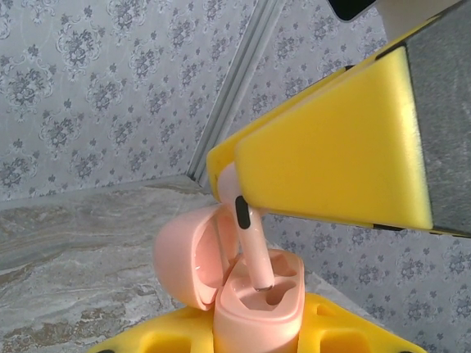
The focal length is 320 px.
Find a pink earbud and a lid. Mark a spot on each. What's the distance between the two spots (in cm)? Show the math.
Pink earbud: pixel (248, 217), depth ≈ 7.6 cm
Lid: pixel (195, 251), depth ≈ 6.9 cm
Gap across the image ≈ 1.3 cm
Depth gap = 7.6 - 6.9 = 0.7 cm
Total distance = √(gap across the image² + depth gap²) = √(1.3² + 0.7²) = 1.5 cm
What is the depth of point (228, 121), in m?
0.784
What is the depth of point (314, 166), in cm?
6.5
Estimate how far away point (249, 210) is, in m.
0.076
